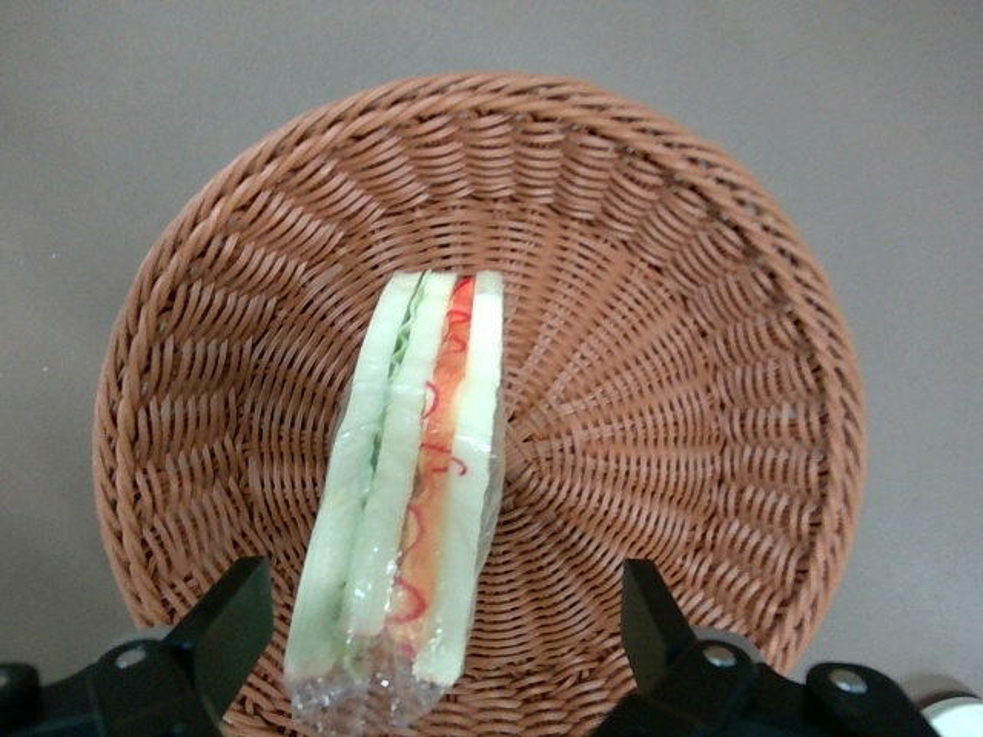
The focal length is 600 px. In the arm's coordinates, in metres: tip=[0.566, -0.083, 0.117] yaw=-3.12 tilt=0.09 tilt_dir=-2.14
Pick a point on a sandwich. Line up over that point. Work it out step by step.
Sandwich: pixel (406, 490)
Spot straight below the gripper: (451, 562)
Offset right in the image ≈ -0.013 m
Offset up in the image ≈ 0.019 m
Image right, in the arm's axes = (cos(yaw), sin(yaw)) = (cos(-3.12), sin(-3.12)) = (-1.000, -0.022)
Image up, in the arm's axes = (-sin(yaw), cos(yaw)) = (0.022, -1.000)
Move = offset right · image right + offset up · image up = -0.013 · (-1.000, -0.022) + 0.019 · (0.022, -1.000) = (0.013, -0.019) m
Target = tip + move = (0.566, -0.083) + (0.013, -0.019) = (0.579, -0.102) m
Distance to move = √(0.013² + (-0.019)²) = 0.023 m
Lined up to begin with (within 0.02 m)? 0.023 ≥ 0.02, so no
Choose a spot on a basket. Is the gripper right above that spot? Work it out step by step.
Basket: pixel (676, 337)
Spot straight below the gripper: (451, 562)
Offset right in the image ≈ 0.099 m
Offset up in the image ≈ 0.060 m
Image right, in the arm's axes = (cos(yaw), sin(yaw)) = (cos(-3.12), sin(-3.12)) = (-1.000, -0.022)
Image up, in the arm's axes = (-sin(yaw), cos(yaw)) = (0.022, -1.000)
Move = offset right · image right + offset up · image up = 0.099 · (-1.000, -0.022) + 0.060 · (0.022, -1.000) = (-0.098, -0.062) m
Target = tip + move = (0.566, -0.083) + (-0.098, -0.062) = (0.468, -0.145) m
Distance to move = √((-0.098)² + (-0.062)²) = 0.116 m
Lined up (within 0.02 m)? 0.116 ≥ 0.02, so no
